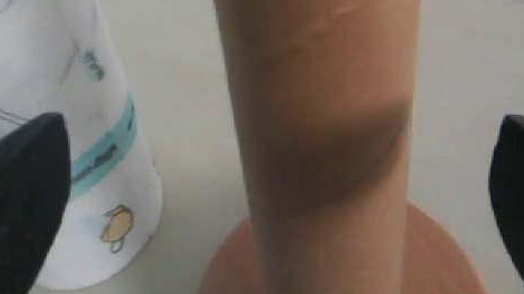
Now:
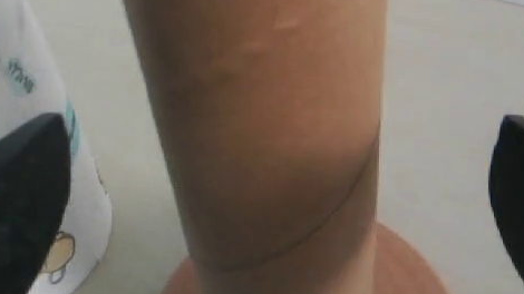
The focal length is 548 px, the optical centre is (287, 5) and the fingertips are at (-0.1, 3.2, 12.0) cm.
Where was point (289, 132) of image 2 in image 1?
[341, 97]
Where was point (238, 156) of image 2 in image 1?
[297, 117]
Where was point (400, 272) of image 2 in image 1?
[428, 244]
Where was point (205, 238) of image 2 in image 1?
[264, 191]
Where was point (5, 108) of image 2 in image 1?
[81, 93]
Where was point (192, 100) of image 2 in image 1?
[263, 71]
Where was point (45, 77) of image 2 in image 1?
[111, 68]
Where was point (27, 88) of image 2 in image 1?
[99, 76]
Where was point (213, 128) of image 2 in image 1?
[279, 94]
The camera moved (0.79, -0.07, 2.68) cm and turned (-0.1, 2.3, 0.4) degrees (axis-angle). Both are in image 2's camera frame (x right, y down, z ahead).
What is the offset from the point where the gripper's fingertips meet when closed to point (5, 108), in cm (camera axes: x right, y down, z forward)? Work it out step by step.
In image 1: (81, 93)
Lens distortion: small
With the camera's turn undone = (81, 93) rotated by (0.1, -2.3, -0.4) degrees = (56, 95)
Shift in x = 56 − 5 = 51 px
Pixels from centre = 56 − 287 = -231 px
Depth = (focal length × move right − pixels from centre × move ahead) ÷ shift = (548 × 0.79 − (-231) × 2.68) ÷ 51 = (432.92 − (-619.08)) ÷ 51 = 1052 ÷ 51 = 20.6 cm
Right of the camera = (x − centre x) × depth ÷ focal length = (5 − 287) × 20.6 ÷ 548 = -10.6 cm
Down from the camera = (y − centre y) × depth ÷ focal length = (108 − 5) × 20.6 ÷ 548 = 3.9 cm
Offset = (right, down, depth) − fingertips = (-10.6, 3.9, 20.6) − (-0.1, 3.2, 12.0) = (-10.5, 0.7, 8.6) cm
Would closing now pinch that exact spot? no
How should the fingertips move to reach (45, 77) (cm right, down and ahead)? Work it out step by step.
In image 1: (111, 68)
Lens distortion: small
With the camera's turn undone = (111, 68) rotated by (0.1, -2.3, -0.4) degrees = (87, 69)
Shift in x = 87 − 45 = 42 px
Pixels from centre = 87 − 287 = -200 px
Depth = (focal length × move right − pixels from centre × move ahead) ÷ shift = (548 × 0.79 − (-200) × 2.68) ÷ 42 = (432.92 − (-536)) ÷ 42 = 968.92 ÷ 42 = 23.1 cm
Right of the camera = (x − centre x) × depth ÷ focal length = (45 − 287) × 23.1 ÷ 548 = -10.2 cm
Down from the camera = (y − centre y) × depth ÷ focal length = (77 − 5) × 23.1 ÷ 548 = 3.0 cm
Offset = (right, down, depth) − fingertips = (-10.2, 3.0, 23.1) − (-0.1, 3.2, 12.0) = (-10.1, -0.2, 11.1) cm
Would closing now pinch that exact spot? no
